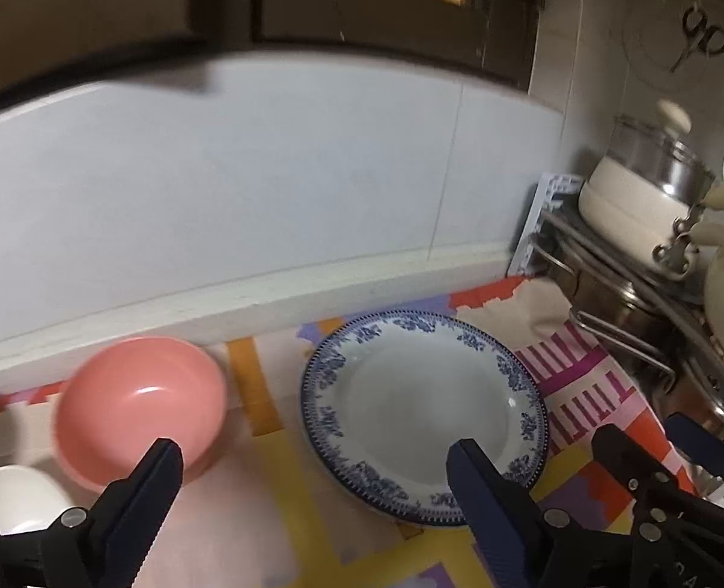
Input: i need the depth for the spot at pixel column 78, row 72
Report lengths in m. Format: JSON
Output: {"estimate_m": 0.157}
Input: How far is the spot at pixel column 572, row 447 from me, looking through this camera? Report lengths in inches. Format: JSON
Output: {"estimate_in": 11.0}
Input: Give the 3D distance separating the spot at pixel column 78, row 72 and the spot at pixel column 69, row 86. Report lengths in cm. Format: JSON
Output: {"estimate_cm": 1.2}
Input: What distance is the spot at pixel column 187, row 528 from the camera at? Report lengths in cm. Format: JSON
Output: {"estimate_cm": 18.4}
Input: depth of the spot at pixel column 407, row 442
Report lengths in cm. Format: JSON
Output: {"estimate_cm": 26.4}
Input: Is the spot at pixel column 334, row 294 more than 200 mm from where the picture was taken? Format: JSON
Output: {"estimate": true}
